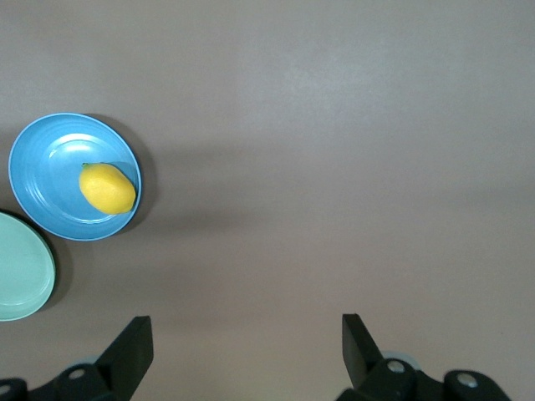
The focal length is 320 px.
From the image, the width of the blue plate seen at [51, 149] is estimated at 7.6 inches.
